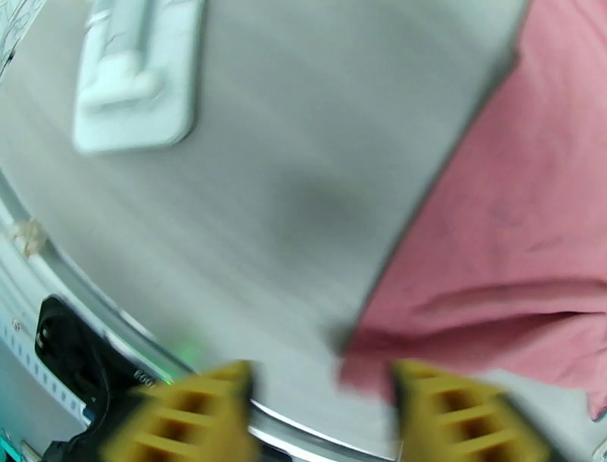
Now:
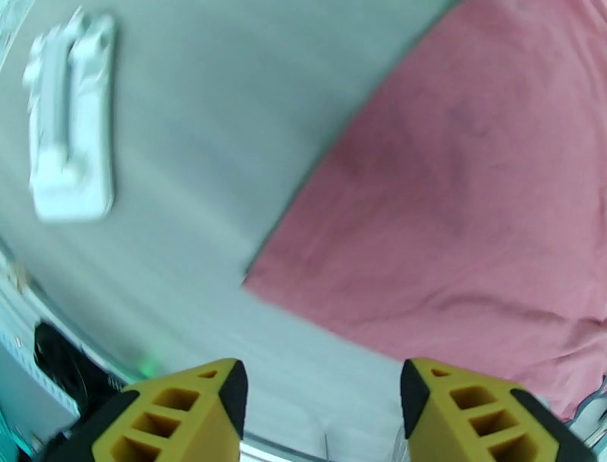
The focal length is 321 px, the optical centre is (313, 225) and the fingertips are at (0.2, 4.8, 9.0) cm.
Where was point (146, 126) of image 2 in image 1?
[242, 50]
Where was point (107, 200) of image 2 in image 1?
[184, 123]
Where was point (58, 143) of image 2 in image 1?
[134, 50]
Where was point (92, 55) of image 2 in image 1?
out of view
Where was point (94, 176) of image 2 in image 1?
[172, 94]
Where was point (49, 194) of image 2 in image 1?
[100, 116]
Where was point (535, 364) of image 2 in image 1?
[583, 352]
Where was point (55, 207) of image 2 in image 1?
[105, 132]
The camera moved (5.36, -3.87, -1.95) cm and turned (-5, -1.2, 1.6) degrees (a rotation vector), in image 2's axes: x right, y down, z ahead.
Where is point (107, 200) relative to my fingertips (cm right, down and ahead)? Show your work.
Match in image 1: (184, 123)
Lens distortion: small
Corrected for the turn = (184, 123) rotated by (5, 1.2, -1.6) degrees = (185, 96)
Shift in y = 96 - 200 = -104 px
Pixels from centre = 96 - 225 = -129 px
Depth = (focal length * move down - pixels from centre * move ahead) / shift = (321 * (-3.87) - (-129) * (-1.95)) / (-104) = (-1242.27 - 251.55) / (-104) = -1493.82 / (-104) = 14.4 cm
Right of the camera: about -11.2 cm
Down from the camera: about -1.4 cm
From the fingertips = (right, down, depth) - fingertips = (-11.2, -1.4, 14.4) - (0.2, 4.8, 9.0) = (-11.4, -6.2, 5.4) cm
Between the fingers? no
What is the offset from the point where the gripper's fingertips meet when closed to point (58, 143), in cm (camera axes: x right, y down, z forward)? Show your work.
Match in image 1: (134, 50)
Lens distortion: too large to triangulate
Estimated depth: about 11.7 cm
Right of the camera: about -13.1 cm
Down from the camera: about -4.2 cm
From the fingertips = (right, down, depth) - fingertips = (-13.1, -4.2, 11.7) - (0.2, 4.8, 9.0) = (-13.3, -9.0, 2.7) cm
Between the fingers? no
